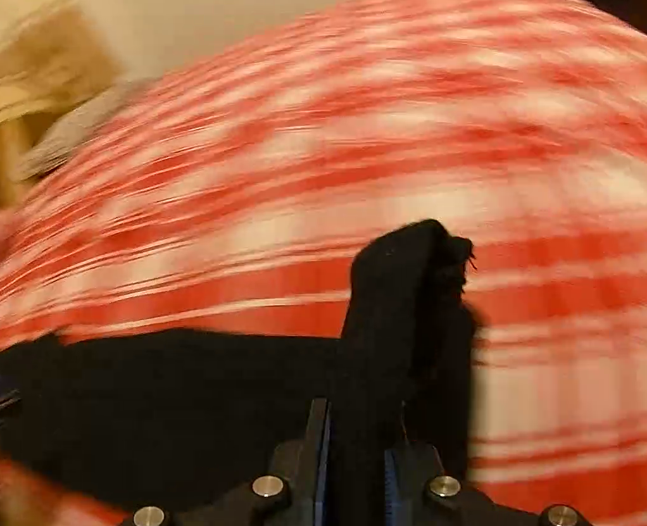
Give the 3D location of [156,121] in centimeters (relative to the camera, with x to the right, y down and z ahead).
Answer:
(-42.3, -36.8, 88.0)

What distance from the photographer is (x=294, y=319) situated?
0.951 ft

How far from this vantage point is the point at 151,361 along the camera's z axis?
311mm

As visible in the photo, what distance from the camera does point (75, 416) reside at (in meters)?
0.301

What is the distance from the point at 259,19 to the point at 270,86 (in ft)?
4.683

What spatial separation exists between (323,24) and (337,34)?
0.211 metres

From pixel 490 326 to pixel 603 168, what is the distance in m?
0.197

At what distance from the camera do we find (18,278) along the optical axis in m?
0.641

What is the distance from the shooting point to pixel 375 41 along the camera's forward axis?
2.269 ft

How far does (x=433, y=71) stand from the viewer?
0.498 meters

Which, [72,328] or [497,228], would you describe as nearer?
[497,228]

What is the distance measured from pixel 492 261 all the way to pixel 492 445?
0.429 feet

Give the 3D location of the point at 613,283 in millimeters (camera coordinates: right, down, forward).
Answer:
(193, 8, 208)

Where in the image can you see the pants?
[409,285]

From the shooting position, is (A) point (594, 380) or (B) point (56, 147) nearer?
(A) point (594, 380)

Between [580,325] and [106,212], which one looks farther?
[106,212]

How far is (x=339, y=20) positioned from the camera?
966mm

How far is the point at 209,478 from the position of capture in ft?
0.743
